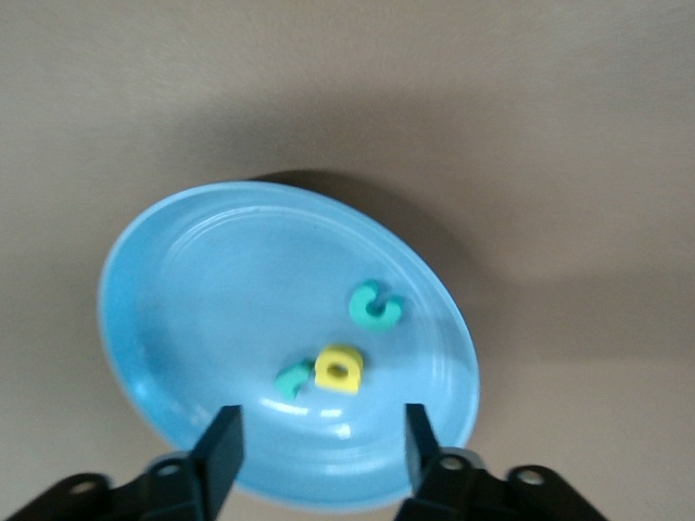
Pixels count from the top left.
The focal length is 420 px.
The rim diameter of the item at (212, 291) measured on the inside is 187 mm.
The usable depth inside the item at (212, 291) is 22 mm.
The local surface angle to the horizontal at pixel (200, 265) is 7°.
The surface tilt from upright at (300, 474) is 61°.
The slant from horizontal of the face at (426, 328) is 15°.
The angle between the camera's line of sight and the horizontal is 62°.
